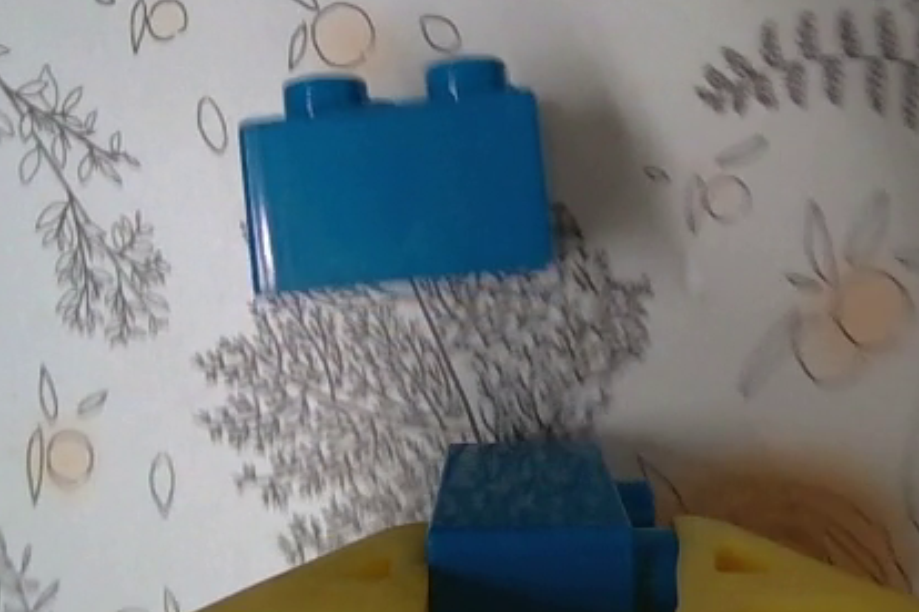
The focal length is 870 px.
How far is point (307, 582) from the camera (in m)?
0.077
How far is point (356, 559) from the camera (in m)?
0.081
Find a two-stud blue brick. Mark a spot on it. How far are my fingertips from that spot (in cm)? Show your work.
Where the fingertips would meet: at (548, 566), depth: about 9.3 cm
Two-stud blue brick: at (402, 178), depth: about 9.0 cm
Ahead = object depth - fingertip depth = 9.0 - 9.3 = -0.3 cm
Right of the fingertips: about -1.5 cm
Down from the fingertips: about -4.2 cm
Total distance = sqrt(ahead^2 + right^2 + down^2) = sqrt((-0.3)^2 + (-1.5)^2 + (-4.2)^2) = 4.5 cm
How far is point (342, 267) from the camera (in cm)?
9.0
